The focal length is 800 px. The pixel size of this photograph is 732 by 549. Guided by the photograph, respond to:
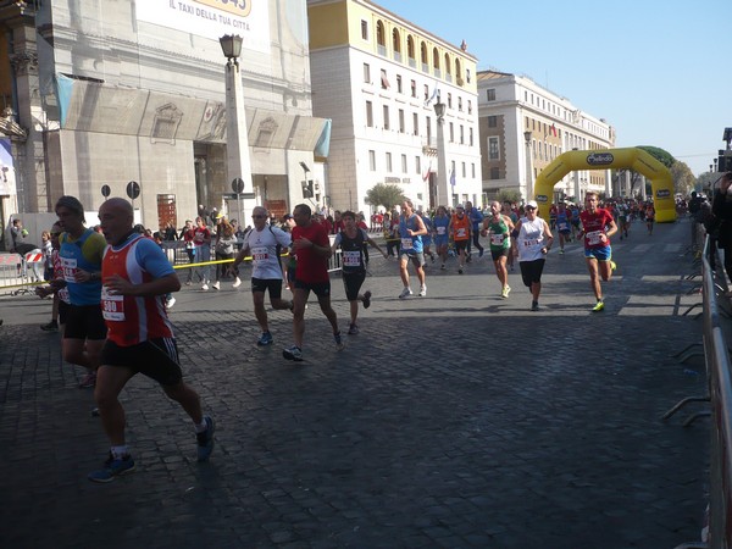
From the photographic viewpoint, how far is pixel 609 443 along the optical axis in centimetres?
528

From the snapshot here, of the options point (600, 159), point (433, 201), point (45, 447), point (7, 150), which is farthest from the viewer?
point (433, 201)

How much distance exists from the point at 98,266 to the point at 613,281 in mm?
11577

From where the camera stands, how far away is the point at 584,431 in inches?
220

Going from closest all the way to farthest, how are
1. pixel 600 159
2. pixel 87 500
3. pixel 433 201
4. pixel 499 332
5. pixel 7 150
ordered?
pixel 87 500
pixel 499 332
pixel 7 150
pixel 600 159
pixel 433 201

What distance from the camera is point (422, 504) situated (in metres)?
4.27

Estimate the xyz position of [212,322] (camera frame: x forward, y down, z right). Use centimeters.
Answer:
(1251, 76, -240)

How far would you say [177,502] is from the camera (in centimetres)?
444

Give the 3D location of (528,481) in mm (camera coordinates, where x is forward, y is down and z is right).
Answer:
(4586, 1189, 937)

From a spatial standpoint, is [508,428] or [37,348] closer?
[508,428]

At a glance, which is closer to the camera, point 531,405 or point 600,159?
point 531,405

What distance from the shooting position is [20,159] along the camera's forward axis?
30.7 meters

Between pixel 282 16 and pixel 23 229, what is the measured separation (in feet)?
65.4

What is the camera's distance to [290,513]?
4191 millimetres

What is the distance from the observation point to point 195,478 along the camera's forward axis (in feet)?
15.9

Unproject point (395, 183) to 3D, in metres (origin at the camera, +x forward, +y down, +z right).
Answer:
(56.41, -6.43, 2.11)

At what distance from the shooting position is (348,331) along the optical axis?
35.2ft

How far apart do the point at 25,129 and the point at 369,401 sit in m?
28.5

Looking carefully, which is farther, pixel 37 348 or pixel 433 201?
pixel 433 201

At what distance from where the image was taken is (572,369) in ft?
25.4

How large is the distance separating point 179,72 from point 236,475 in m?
33.9

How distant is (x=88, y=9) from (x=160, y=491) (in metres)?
31.0

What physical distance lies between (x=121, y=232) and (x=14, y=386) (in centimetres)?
386
